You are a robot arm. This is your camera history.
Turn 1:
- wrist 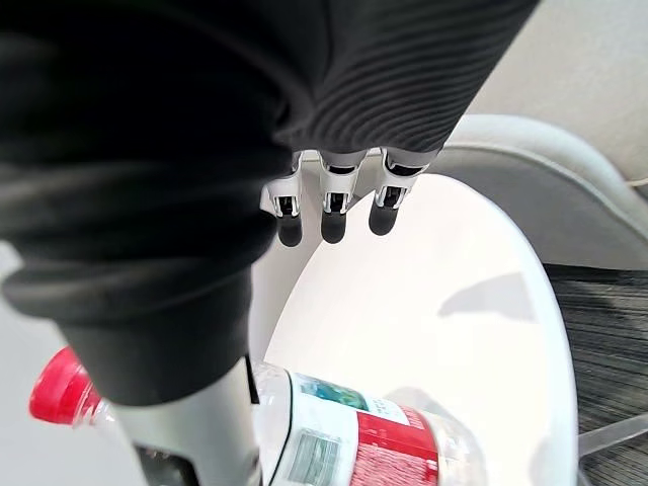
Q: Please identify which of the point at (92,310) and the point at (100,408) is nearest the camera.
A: the point at (92,310)
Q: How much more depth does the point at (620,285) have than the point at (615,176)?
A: 0.255 m
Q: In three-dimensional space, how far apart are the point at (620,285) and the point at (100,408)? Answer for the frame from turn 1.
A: 0.844 m
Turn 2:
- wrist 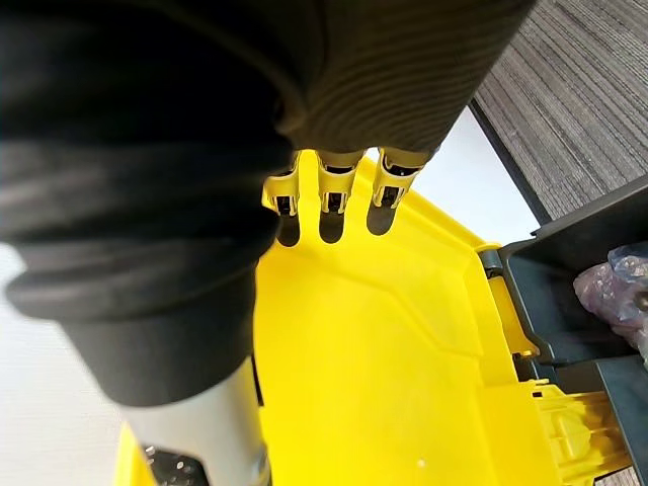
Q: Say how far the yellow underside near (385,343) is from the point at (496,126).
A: 0.756 m
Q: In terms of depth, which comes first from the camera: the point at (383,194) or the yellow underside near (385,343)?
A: the point at (383,194)
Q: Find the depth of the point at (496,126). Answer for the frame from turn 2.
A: 0.755 m
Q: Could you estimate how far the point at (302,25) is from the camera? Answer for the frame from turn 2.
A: 0.045 m
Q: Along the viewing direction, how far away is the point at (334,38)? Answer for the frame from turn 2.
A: 0.050 m
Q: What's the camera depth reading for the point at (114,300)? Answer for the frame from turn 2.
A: 0.048 m
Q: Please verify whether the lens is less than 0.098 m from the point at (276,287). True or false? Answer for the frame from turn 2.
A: false
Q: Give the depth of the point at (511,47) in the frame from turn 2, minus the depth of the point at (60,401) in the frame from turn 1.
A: 0.598 m
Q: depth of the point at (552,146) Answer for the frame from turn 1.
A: 0.333 m
